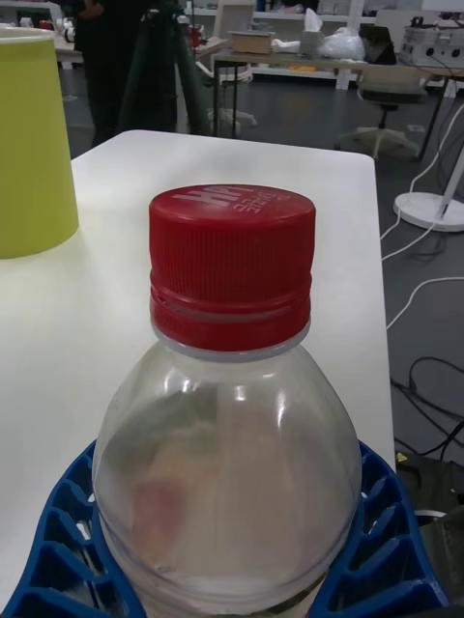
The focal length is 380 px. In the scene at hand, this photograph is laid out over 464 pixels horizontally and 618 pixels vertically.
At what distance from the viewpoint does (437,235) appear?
6.910ft

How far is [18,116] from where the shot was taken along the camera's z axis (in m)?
0.393

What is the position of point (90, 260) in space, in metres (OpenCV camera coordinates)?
(-0.180, -0.065, 0.487)

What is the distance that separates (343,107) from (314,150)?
426.3 centimetres

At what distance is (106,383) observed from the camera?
333 millimetres

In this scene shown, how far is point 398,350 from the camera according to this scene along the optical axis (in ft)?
4.652

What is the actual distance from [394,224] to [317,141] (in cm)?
153.3

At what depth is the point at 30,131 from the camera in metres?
0.411

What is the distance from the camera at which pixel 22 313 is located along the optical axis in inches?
15.84

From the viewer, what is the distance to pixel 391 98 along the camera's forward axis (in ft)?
9.141

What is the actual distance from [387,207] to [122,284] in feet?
7.647

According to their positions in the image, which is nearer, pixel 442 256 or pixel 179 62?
pixel 179 62

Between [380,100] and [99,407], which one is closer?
[99,407]

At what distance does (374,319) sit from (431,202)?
228.8 centimetres

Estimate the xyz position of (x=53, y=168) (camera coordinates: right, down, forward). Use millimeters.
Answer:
(-214, -173, 458)

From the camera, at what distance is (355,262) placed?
50.1 centimetres

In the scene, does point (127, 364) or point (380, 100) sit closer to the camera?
point (127, 364)
